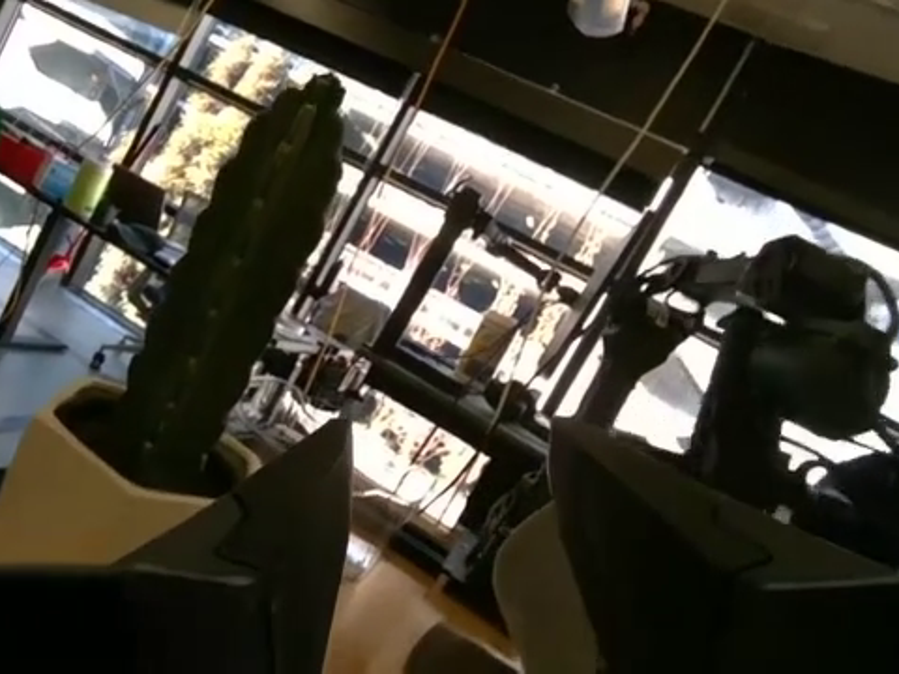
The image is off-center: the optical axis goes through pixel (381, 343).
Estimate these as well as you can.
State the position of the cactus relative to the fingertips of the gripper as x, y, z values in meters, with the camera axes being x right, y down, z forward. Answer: (-0.075, -0.084, 0.215)
